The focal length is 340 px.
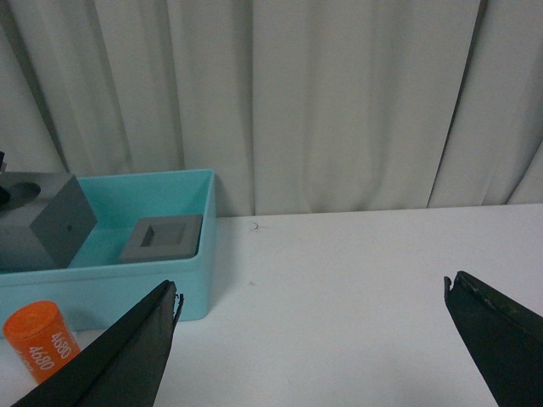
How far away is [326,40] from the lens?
45.8cm

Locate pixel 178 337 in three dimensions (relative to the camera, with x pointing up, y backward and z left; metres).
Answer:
(-0.155, -0.400, 0.111)

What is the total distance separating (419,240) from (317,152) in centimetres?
22.1

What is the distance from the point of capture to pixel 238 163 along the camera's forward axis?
1.865 ft

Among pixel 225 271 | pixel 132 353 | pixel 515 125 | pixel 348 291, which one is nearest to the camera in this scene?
pixel 132 353

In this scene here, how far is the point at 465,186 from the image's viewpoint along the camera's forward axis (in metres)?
0.599

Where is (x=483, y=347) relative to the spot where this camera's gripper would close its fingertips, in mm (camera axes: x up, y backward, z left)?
(-14, 14, -47)

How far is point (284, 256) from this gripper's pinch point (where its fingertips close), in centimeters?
42.8

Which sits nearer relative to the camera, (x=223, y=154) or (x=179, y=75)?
(x=179, y=75)

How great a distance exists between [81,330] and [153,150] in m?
0.281

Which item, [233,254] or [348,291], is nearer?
[348,291]

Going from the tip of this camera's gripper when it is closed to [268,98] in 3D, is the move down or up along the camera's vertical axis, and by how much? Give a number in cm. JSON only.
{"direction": "up", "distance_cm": 18.1}

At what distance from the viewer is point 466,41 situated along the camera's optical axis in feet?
1.464

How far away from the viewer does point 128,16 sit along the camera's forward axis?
1.419 ft

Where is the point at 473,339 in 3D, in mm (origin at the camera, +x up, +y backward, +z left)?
(-35, -90, -54)

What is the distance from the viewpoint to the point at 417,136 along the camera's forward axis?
53.4cm

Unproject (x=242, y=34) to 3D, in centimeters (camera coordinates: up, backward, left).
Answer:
(23.8, -46.0, 4.1)

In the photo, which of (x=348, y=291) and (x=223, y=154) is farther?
(x=223, y=154)

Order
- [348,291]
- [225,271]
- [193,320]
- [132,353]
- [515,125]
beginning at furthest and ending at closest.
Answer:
[515,125]
[225,271]
[348,291]
[193,320]
[132,353]

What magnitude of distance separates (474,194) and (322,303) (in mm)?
377

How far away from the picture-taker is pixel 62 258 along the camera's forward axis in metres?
0.422

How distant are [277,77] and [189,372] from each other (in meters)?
0.391

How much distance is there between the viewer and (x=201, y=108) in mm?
508

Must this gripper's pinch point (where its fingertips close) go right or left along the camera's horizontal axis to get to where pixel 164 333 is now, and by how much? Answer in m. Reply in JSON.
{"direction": "left", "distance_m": 0.037}

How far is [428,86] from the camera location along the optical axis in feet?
1.596

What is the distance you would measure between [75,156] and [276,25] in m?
0.386

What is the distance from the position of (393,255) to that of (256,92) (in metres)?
0.320
